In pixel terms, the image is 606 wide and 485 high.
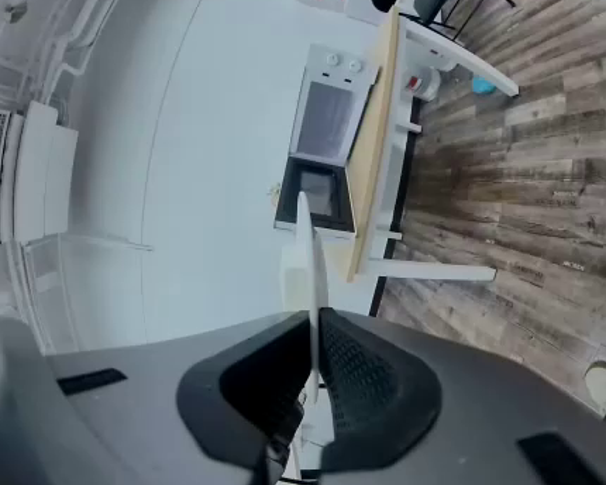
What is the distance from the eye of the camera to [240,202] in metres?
1.559

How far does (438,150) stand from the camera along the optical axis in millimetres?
1189

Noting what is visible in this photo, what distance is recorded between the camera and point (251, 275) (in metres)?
1.720

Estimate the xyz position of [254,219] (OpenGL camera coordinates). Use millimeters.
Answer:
(-372, 172, -1601)

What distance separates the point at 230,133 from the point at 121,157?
3.262ft

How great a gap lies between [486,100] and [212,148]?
183.0 cm

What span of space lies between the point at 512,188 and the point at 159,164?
7.356 feet

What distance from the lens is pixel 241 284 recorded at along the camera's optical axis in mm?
1733

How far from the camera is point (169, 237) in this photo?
5.253 feet

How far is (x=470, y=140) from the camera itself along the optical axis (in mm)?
914

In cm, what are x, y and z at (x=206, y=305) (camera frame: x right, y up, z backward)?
(-82.4, -55.2, -176.7)

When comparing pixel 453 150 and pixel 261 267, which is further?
pixel 261 267

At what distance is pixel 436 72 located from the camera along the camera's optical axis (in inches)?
42.88

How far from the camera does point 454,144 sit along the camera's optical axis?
3.426ft

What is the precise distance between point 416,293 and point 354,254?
994 mm

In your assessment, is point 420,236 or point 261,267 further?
point 261,267

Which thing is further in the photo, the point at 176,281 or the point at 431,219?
the point at 176,281
